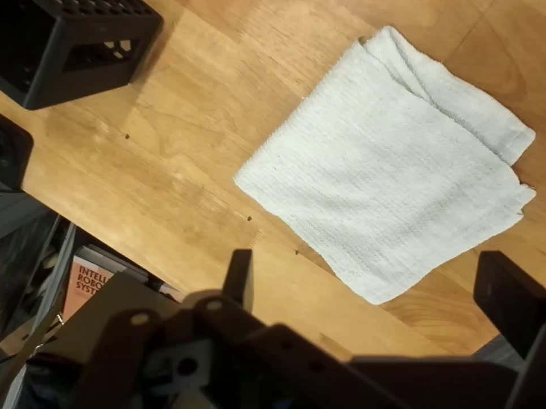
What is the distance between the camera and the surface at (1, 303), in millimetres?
The surface at (1, 303) sits about 1553 mm away.
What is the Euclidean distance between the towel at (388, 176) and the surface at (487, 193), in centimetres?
Straight line: 9.3 cm.
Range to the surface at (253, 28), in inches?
Close to 14.9 in.
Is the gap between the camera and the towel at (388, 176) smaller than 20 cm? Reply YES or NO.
NO
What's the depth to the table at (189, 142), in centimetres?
It's 44.3 cm away.
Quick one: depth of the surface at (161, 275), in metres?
The surface at (161, 275) sits about 0.530 m away.
